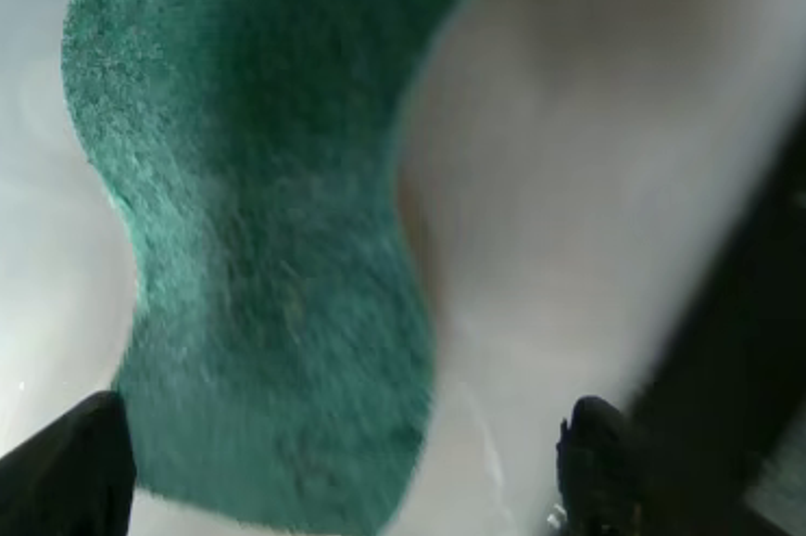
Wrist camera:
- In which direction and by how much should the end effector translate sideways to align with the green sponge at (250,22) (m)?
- 0.016 m to the left
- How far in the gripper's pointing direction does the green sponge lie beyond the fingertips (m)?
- ~0.049 m
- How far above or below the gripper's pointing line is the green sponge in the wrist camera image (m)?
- 0.044 m up
